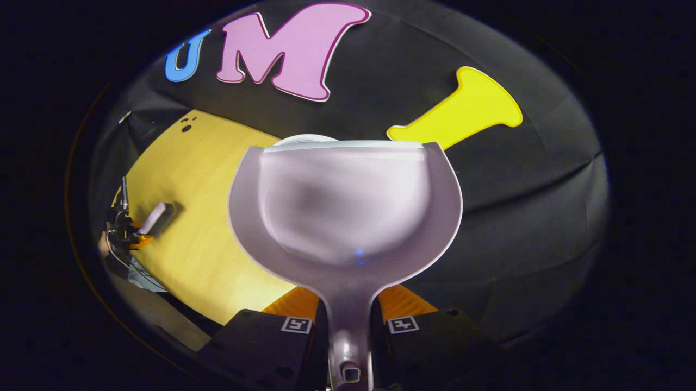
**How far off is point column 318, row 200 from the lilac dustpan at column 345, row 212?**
approximately 3 cm

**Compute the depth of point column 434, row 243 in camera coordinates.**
approximately 13 cm

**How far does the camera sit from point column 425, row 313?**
approximately 7 cm

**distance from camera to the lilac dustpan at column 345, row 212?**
approximately 17 cm

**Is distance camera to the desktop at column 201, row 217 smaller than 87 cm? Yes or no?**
yes

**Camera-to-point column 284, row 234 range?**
approximately 16 cm

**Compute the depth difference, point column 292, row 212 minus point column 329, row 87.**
approximately -14 cm

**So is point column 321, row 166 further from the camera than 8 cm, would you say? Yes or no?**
yes

